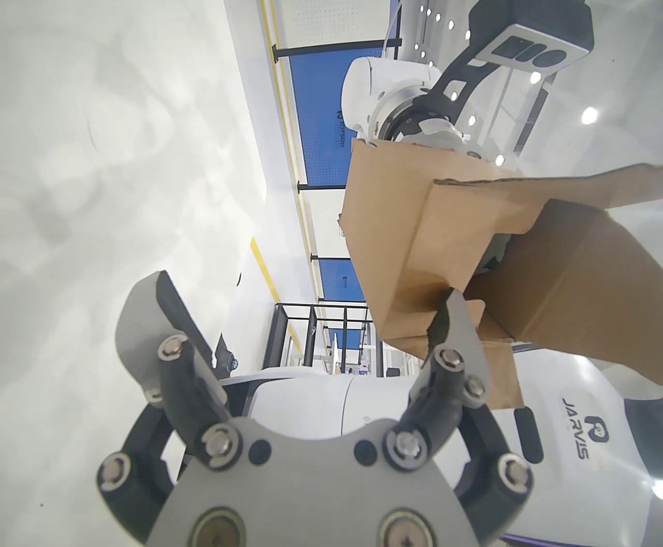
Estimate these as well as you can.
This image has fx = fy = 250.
Could you work out the distance between the point at x=270, y=372 and the point at x=374, y=162? I need it in metres. Use a full sentence.
The direct distance between the point at x=270, y=372 and the point at x=374, y=162 works out to 0.536 m.
The point at x=270, y=372 further away than the point at x=109, y=289?
yes
Is the gap between the camera and the point at x=339, y=104 smaller than 1 m?
no
Say how much deeper the point at x=457, y=23 sits than the point at x=374, y=162. I need it in metres. Use a full sentence.
Compared with the point at x=374, y=162, the point at x=457, y=23 is farther from the lens by 3.697 m.
Tell me the distance between the point at x=457, y=23 and the point at x=198, y=306. I need it in metres. Use a full sentence.
A string stretched from the point at x=457, y=23 to the point at x=198, y=306 would measure 6.175 m.
In this picture, how far from the camera is the point at x=198, y=306? I need it in metres. Use a full sentence.
From the viewpoint of this photo, the point at x=198, y=306 is 0.335 m away.
How far is the point at x=214, y=261 away from the point at x=109, y=289? I need it in metres. Use a full sentence.
The distance separating the point at x=214, y=261 and the point at x=109, y=289 is roughly 0.178 m.
